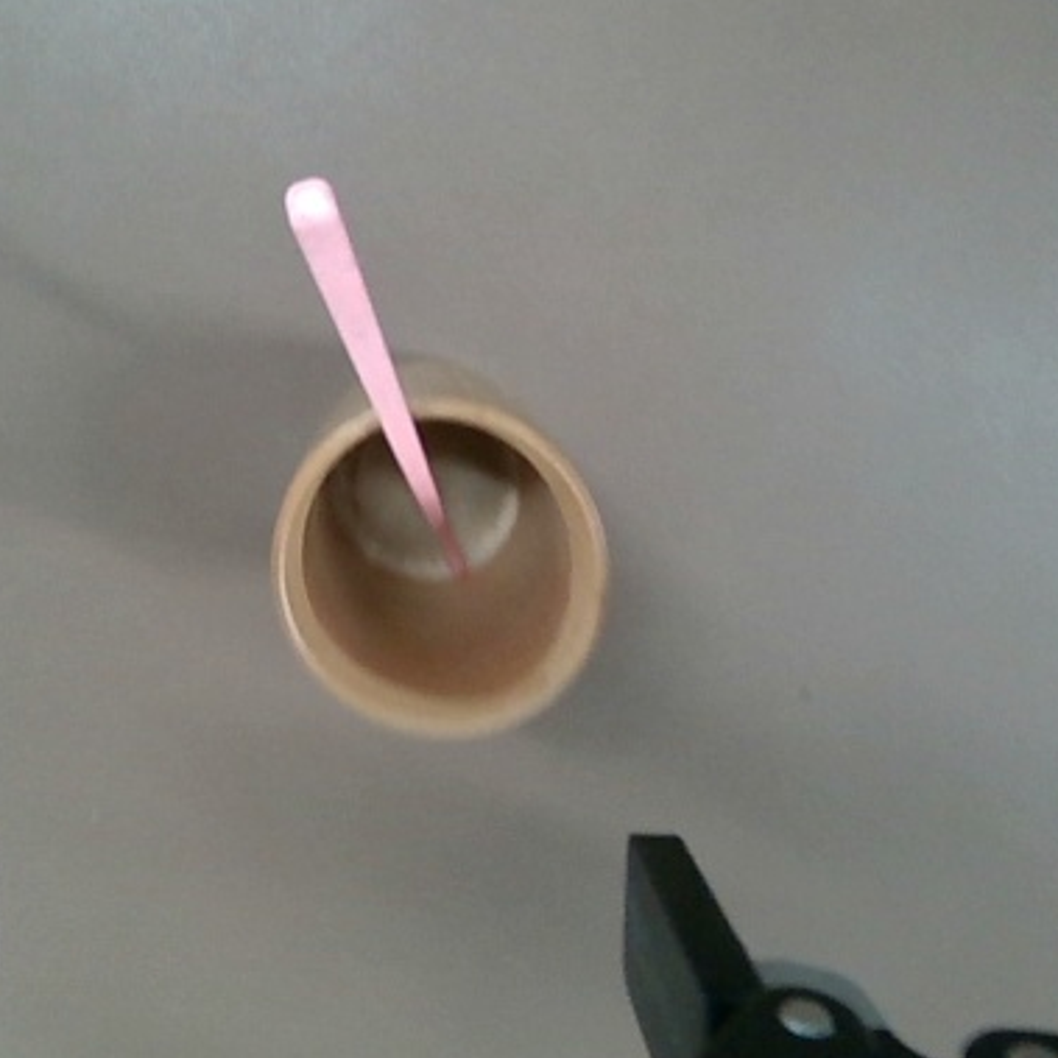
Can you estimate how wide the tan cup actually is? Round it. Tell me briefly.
Something like 9 cm.
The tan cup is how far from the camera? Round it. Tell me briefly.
Depth: 31 cm.
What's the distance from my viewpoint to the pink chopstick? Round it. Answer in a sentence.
I'd estimate 16 cm.
